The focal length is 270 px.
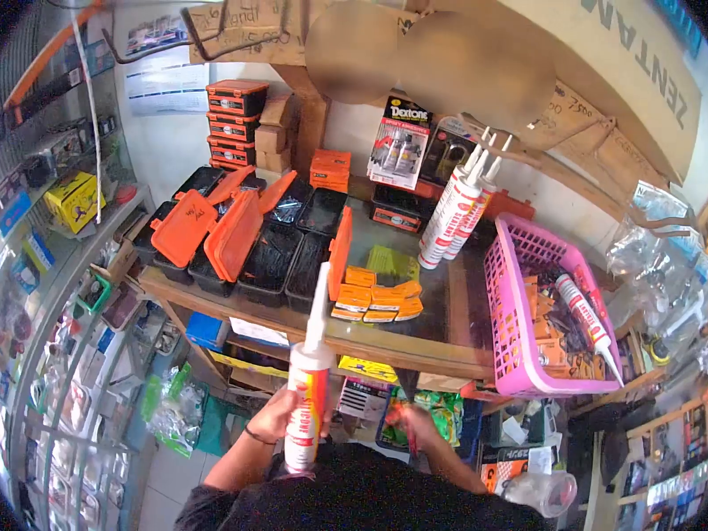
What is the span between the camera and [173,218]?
394mm

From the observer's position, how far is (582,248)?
1.985 feet

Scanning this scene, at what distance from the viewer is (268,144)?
0.527 m

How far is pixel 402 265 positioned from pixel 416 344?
1.431 ft

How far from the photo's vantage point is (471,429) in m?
0.743

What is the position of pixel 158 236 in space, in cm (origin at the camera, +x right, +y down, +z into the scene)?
(-31.9, -4.9, 35.8)

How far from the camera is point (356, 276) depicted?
1.465 feet

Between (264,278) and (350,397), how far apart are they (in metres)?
0.556

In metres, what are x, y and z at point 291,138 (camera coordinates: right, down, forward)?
(-0.135, -0.278, 0.538)

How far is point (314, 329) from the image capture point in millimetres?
300

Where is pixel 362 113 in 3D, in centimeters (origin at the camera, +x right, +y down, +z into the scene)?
(1.8, -32.8, 52.4)

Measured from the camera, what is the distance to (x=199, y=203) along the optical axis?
1.463 feet

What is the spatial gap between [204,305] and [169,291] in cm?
9.3

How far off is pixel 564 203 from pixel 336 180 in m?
0.620

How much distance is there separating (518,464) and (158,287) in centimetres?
114.3

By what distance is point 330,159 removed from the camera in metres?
0.580

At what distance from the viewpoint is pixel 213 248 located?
344mm
